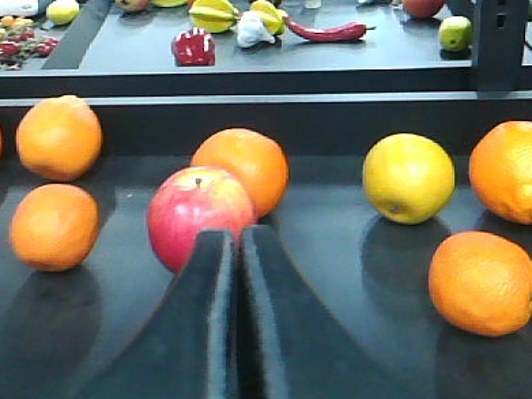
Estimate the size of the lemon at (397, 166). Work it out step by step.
Real span ≈ 8.1 cm
Opposite edges: (375, 144), (439, 208)
Span in the image = √((439 − 375)² + (208 − 144)²) = 91 px
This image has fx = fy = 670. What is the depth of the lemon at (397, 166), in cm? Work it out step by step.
Distance from the camera = focal length × real span / span in the image = 670 × 8.1 / 91 = 59.6 cm
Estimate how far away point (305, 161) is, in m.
0.75
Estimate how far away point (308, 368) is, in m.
0.07
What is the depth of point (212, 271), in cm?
9.8
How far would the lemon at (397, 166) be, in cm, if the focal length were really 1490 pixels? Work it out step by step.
Distance from the camera = focal length × real span / span in the image = 1490 × 8.1 / 91 = 132.6 cm
